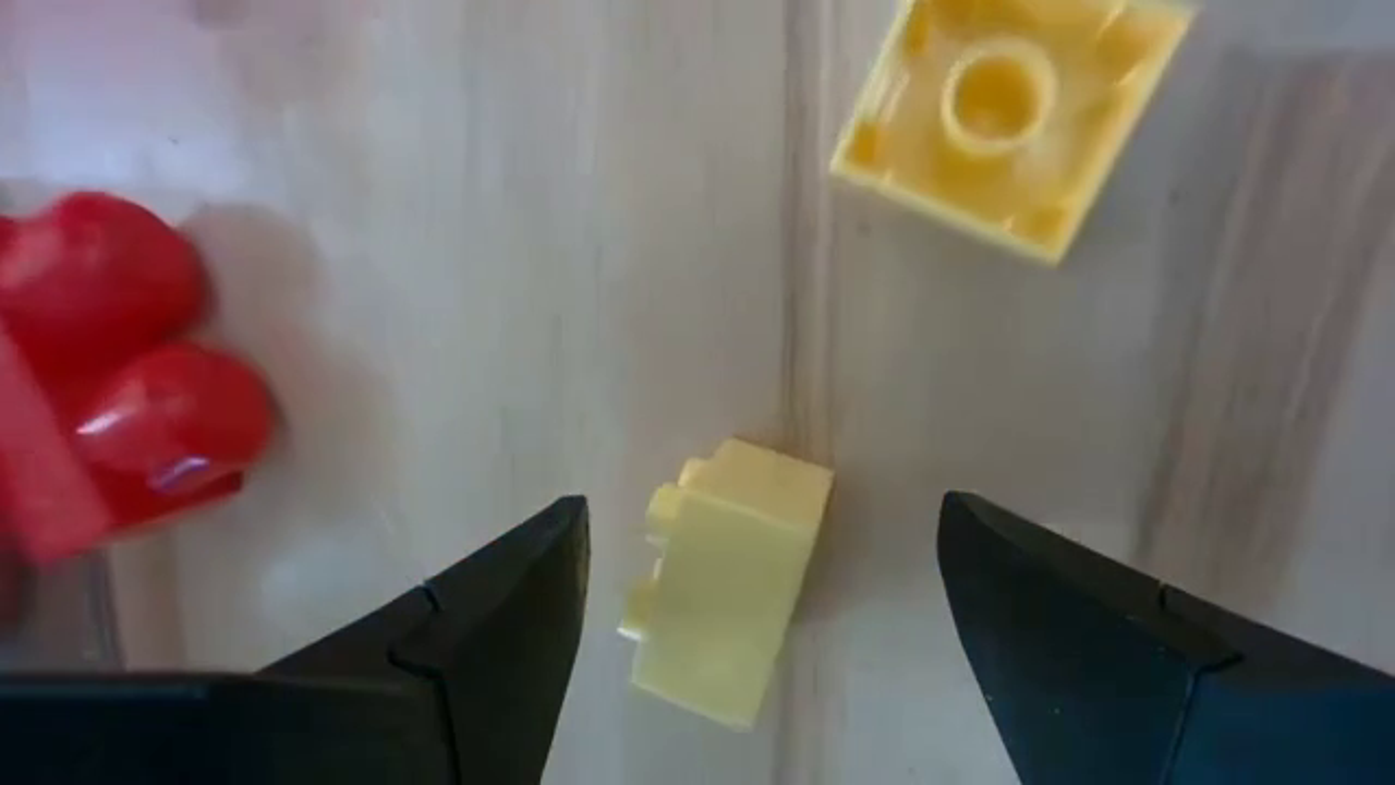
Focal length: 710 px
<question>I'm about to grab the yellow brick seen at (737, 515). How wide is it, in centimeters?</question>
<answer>2.0 cm</answer>
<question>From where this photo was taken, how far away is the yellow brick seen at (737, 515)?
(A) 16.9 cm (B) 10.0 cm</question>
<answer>B</answer>
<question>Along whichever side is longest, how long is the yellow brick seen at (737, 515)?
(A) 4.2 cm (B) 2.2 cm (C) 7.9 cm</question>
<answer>A</answer>
